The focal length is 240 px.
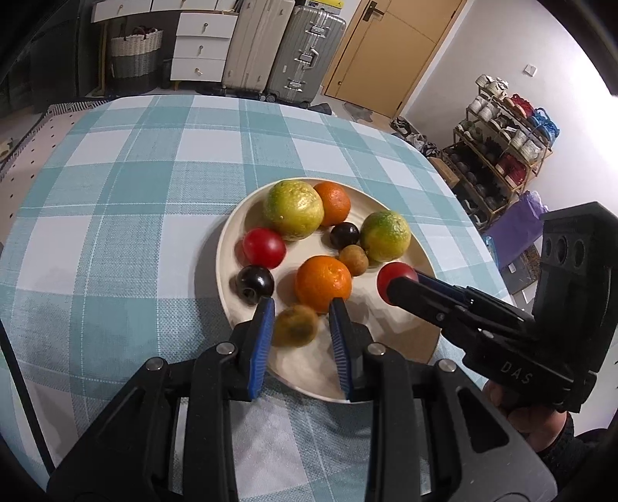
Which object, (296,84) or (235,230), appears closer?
(235,230)

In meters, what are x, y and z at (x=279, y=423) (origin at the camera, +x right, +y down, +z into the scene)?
(-0.015, 0.116, 0.119)

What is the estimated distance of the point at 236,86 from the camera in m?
1.263

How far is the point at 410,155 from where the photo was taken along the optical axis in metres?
0.451

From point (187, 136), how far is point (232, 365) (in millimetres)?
271

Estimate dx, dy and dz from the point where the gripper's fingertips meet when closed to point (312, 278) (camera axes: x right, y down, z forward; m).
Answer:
(0.007, -0.011, 0.024)

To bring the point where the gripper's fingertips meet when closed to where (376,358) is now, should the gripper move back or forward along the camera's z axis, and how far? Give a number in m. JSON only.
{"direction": "back", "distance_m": 0.055}

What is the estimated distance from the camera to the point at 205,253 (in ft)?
0.567

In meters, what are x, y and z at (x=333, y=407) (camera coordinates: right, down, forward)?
(0.021, 0.115, 0.135)

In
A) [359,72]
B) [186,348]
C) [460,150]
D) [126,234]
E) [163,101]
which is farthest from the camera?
[359,72]

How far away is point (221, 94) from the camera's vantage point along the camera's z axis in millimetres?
1258

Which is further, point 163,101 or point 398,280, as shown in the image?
point 163,101

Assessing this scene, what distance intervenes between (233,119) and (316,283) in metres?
0.272

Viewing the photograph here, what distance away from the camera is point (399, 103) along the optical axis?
2.087m

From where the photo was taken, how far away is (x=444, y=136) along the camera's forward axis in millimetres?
1763

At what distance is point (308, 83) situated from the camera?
4.370 feet

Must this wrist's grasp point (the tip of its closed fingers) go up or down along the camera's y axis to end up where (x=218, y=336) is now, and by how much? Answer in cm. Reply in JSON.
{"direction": "down", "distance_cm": 2.7}

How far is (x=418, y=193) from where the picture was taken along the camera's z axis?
1.173ft

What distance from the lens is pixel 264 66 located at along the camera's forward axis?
1.179 meters

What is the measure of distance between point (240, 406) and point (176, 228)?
14.3 cm

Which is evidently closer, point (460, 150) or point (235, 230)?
point (235, 230)

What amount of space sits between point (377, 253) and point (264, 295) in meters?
0.104

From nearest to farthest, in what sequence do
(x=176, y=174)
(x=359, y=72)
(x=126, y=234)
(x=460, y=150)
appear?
1. (x=126, y=234)
2. (x=176, y=174)
3. (x=460, y=150)
4. (x=359, y=72)

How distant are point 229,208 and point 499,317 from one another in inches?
9.70

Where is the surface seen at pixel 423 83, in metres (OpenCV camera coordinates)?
(1.256, -1.658, 1.840)

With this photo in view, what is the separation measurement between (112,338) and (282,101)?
5.408 ft

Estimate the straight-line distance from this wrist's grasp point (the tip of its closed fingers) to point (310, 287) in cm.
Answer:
2.4
